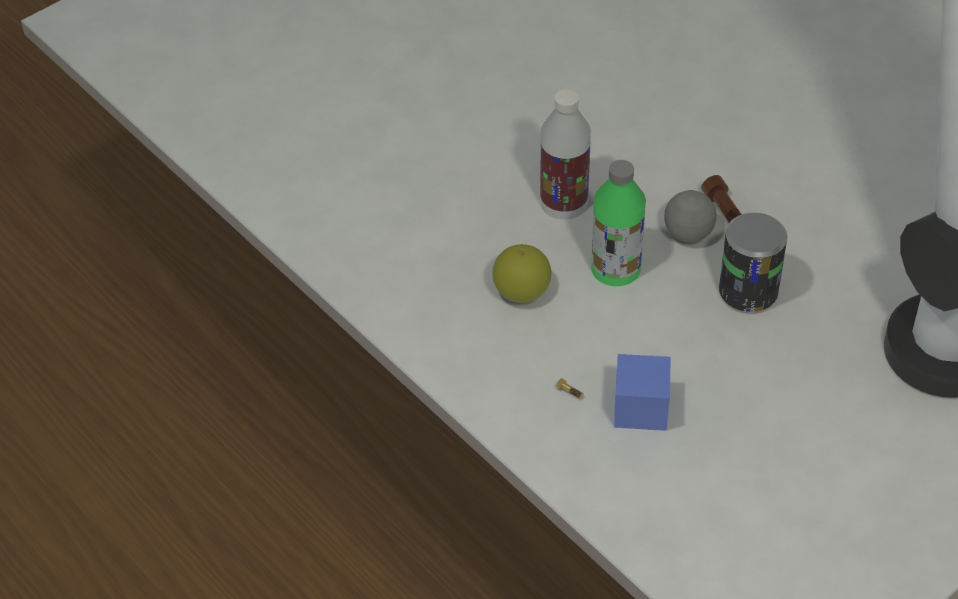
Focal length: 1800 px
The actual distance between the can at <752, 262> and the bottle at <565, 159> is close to 0.3 metres.
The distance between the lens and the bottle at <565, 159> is 2.3 metres.
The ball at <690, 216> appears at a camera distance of 2.3 metres.
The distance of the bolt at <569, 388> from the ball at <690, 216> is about 0.3 metres.
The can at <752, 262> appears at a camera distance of 2.2 metres.
